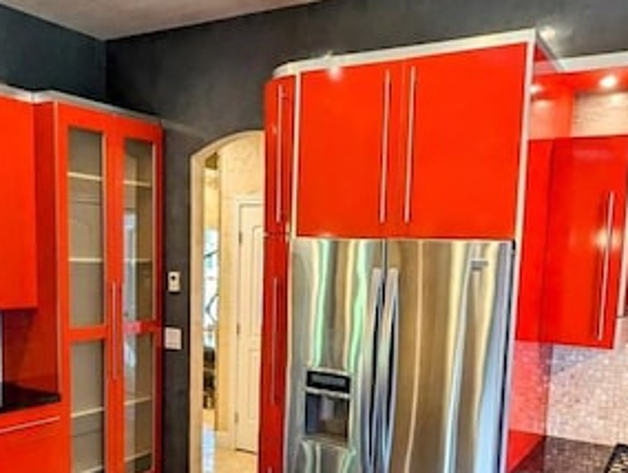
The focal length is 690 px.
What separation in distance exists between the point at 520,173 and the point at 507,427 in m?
0.92

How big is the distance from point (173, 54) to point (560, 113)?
2.40 meters

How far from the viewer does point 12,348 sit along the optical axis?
383 centimetres

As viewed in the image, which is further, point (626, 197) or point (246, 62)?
point (246, 62)

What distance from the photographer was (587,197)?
8.82 feet

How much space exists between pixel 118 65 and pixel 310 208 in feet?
7.41

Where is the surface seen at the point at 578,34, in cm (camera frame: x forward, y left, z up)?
(310, -112, 84)

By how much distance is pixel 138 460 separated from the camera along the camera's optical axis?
418 centimetres

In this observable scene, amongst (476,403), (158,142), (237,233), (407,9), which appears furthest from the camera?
(237,233)

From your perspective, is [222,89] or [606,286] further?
[222,89]

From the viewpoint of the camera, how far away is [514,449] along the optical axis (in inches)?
102

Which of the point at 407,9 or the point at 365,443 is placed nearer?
the point at 365,443

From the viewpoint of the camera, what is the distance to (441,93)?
263cm

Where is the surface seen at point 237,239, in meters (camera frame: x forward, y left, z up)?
(5.77, 0.63, -0.05)

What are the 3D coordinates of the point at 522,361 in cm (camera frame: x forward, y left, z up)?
(261, -80, -49)

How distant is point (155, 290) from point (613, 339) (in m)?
2.72

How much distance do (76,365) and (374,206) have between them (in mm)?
2141

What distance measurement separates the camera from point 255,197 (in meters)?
5.63

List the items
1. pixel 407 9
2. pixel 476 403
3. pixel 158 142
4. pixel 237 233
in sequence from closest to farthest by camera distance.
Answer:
pixel 476 403 < pixel 407 9 < pixel 158 142 < pixel 237 233

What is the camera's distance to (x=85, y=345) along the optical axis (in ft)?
12.8

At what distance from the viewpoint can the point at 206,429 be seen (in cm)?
628

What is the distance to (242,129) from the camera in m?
4.07

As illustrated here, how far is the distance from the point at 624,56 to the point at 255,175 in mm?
3350
